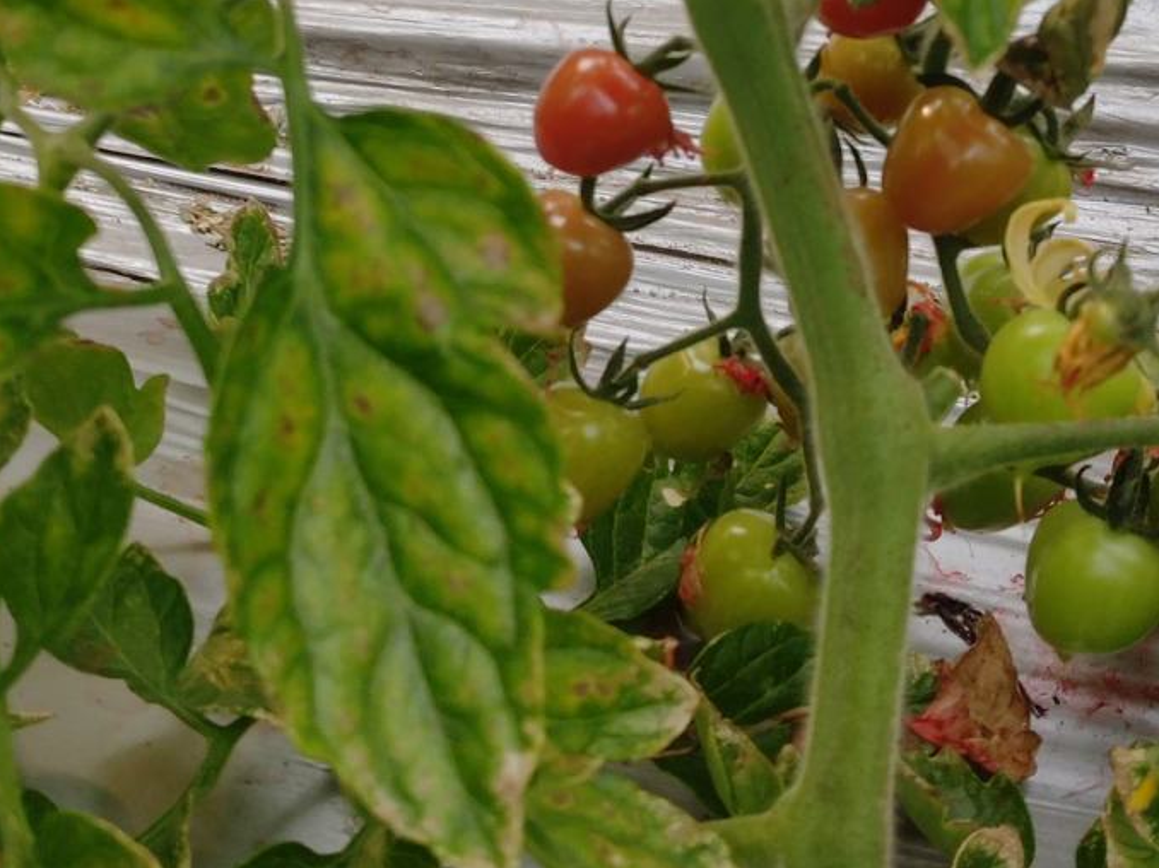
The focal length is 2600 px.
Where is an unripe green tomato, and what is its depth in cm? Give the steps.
Position in the image: (1038, 380)
Edge pixels: (983, 356), (1151, 407)
Apparent size = √((1151 − 983)² + (407 − 356)²) = 176 px
Physical size ≈ 3.2 cm
Depth = focal length × physical size / apparent size = 2600 × 3.2 / 176 = 47.3 cm
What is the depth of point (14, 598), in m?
0.375
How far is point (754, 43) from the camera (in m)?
0.388
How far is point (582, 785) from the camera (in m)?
0.370
